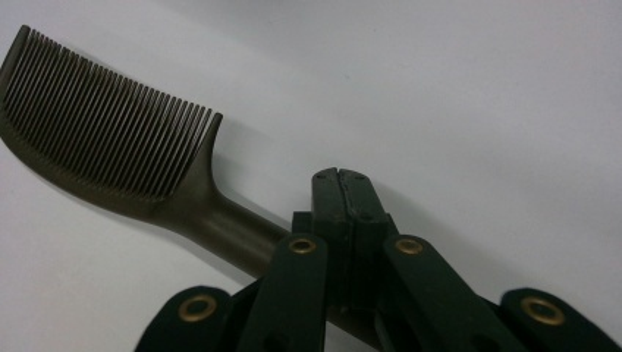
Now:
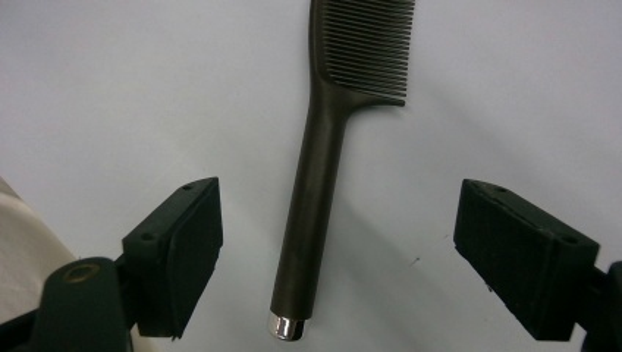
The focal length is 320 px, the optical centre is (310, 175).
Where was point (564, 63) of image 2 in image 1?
[468, 160]
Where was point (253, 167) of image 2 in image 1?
out of view
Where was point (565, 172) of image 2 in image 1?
hidden
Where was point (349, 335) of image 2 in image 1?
out of view
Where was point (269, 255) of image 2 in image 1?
out of view
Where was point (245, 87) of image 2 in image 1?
[68, 271]
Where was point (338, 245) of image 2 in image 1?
out of view
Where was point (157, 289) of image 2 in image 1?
on the gripper
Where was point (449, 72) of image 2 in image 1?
hidden
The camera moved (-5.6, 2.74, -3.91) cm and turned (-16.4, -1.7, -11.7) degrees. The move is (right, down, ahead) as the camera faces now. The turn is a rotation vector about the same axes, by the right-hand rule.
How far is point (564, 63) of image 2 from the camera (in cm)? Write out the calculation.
Match in image 1: (468, 160)
Lens distortion: small
Corrected for the turn = (468, 160) rotated by (16.4, 1.7, 11.7) degrees = (496, 100)
Parallax in x = 496 - 564 = -68 px
Pixels from centre = 496 - 310 = 186 px
Depth = (focal length * move right - pixels from centre * move ahead) / parallax = (320 * (-5.6) - 186 * (-3.91)) / (-68) = (-1792 - (-727.26)) / (-68) = -1064.74 / (-68) = 15.7 cm
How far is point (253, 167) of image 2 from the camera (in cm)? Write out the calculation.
Match in image 1: out of view, so can't triangulate
Depth ≈ 16.0 cm
